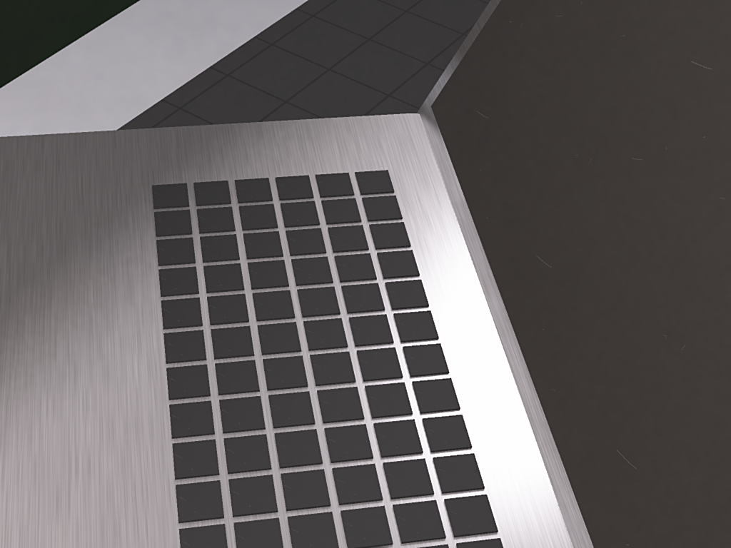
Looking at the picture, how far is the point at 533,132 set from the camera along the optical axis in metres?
0.509

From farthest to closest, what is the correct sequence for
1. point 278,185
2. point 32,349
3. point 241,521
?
point 278,185 > point 32,349 > point 241,521

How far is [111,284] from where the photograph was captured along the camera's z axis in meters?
0.504

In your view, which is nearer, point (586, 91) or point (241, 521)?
point (241, 521)

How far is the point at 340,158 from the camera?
57.6 cm

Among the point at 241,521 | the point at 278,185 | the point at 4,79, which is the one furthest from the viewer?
the point at 4,79

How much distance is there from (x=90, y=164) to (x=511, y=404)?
23.2 centimetres

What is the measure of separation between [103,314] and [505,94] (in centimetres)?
20.1

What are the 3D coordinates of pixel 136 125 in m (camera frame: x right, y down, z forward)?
(-0.116, -0.075, 0.605)

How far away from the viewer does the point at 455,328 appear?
497mm

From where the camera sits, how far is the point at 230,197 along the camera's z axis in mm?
549

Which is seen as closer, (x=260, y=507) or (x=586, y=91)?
(x=260, y=507)

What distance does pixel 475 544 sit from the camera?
1.376 feet

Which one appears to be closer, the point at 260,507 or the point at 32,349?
the point at 260,507

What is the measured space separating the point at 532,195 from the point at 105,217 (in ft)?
0.621

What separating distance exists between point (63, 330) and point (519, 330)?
0.184 metres

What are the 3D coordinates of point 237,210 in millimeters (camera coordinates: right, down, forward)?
(-58, -29, 544)

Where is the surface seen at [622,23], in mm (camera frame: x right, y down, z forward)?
(101, -99, 473)

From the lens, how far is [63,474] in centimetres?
43.2

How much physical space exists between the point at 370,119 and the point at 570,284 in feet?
0.588

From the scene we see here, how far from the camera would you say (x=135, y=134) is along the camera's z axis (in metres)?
0.581

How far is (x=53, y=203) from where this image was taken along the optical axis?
0.540 metres

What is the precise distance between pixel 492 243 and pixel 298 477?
14.2 centimetres
